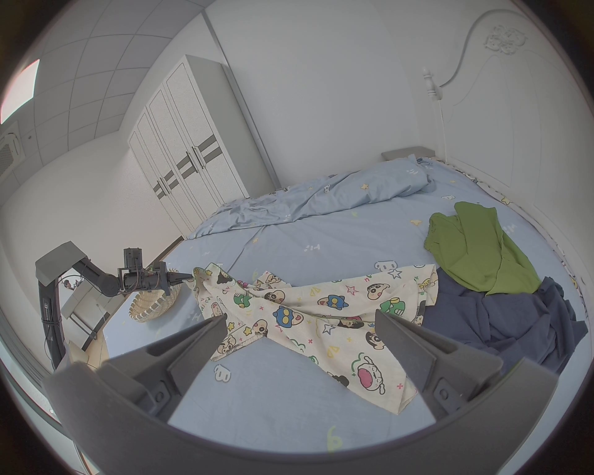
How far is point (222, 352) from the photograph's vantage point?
29.2 cm

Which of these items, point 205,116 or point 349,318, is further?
point 205,116

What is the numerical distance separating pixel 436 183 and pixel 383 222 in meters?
0.387

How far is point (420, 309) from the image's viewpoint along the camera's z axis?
21.7cm

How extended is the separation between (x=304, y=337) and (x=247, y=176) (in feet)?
4.769

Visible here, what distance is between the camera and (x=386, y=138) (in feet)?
3.946

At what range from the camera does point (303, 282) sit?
0.397 m

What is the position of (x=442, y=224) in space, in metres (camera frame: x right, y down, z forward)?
(0.332, -0.032, 0.284)

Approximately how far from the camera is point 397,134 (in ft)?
3.767

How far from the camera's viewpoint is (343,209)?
64.0cm

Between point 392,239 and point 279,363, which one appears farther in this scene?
point 392,239

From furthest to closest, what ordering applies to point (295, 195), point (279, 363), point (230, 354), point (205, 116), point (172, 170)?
point (172, 170) → point (205, 116) → point (295, 195) → point (230, 354) → point (279, 363)

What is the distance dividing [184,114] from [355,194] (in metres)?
1.617

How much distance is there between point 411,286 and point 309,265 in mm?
262

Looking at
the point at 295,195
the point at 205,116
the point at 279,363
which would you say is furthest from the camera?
the point at 205,116

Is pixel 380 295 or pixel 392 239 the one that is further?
pixel 392 239

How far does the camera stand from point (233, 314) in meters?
0.347

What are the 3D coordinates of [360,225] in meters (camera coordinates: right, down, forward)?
(0.214, -0.043, 0.508)

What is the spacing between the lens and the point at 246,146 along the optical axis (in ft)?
4.638

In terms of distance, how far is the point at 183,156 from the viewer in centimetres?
130.4

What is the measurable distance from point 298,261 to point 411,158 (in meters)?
0.791

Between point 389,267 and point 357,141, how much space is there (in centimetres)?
141.1

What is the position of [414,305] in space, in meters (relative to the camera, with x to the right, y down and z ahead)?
(0.200, 0.115, 0.222)
